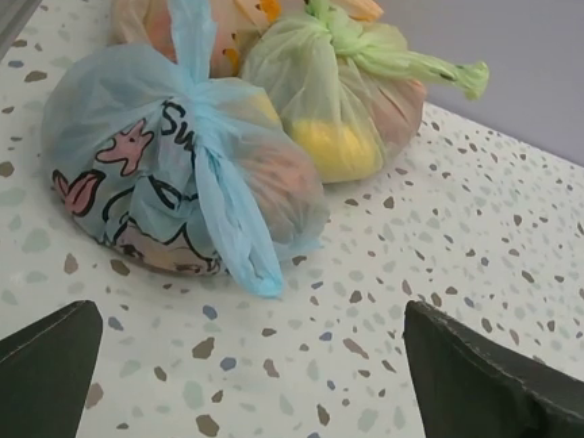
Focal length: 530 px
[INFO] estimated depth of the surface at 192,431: 421 mm
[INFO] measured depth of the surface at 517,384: 86 mm
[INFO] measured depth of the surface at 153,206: 434 mm
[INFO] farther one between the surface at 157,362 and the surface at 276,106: the surface at 276,106
